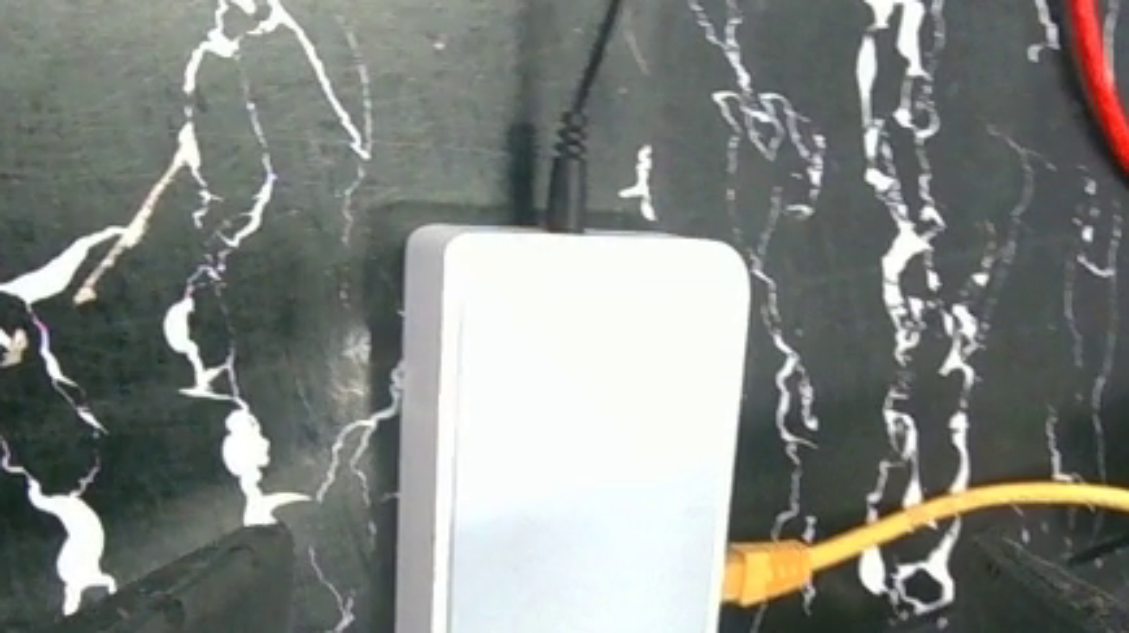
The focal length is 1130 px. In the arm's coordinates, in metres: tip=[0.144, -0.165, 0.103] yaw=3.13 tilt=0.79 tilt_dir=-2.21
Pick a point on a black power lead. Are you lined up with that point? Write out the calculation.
Black power lead: pixel (595, 53)
Going straight down, the gripper lands at: (403, 420)
Gap right in the picture ~ 0.048 m
Gap up in the picture ~ 0.071 m
Picture right, in the arm's axes = (cos(yaw), sin(yaw)) = (cos(3.13), sin(3.13)) = (-1.000, 0.012)
Picture up, in the arm's axes = (-sin(yaw), cos(yaw)) = (-0.012, -1.000)
Move = gap right * picture right + gap up * picture up = 0.048 * (-1.000, 0.012) + 0.071 * (-0.012, -1.000) = (-0.049, -0.070) m
Goal = tip + move = (0.144, -0.165) + (-0.049, -0.070) = (0.095, -0.235) m
Distance to move = sqrt((-0.049)**2 + (-0.070)**2) = 0.085 m
Lined up (within 0.02 m)? 0.085 >= 0.02, so no
